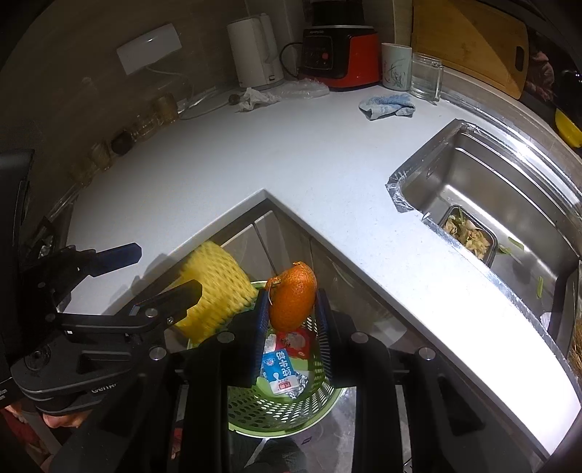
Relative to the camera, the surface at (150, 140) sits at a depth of 518 mm.
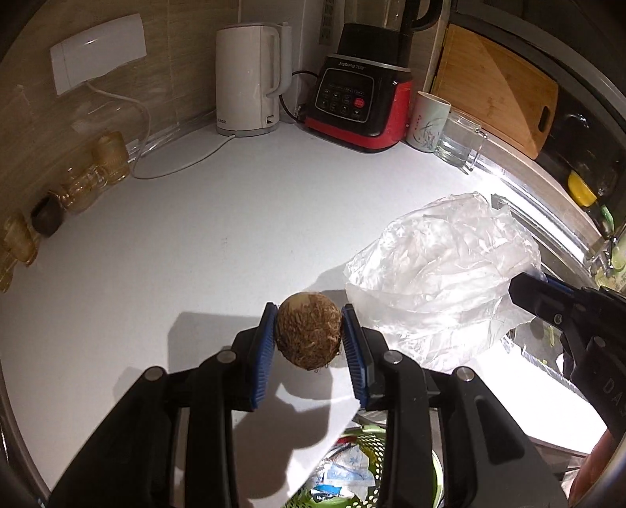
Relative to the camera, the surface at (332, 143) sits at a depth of 472 mm.
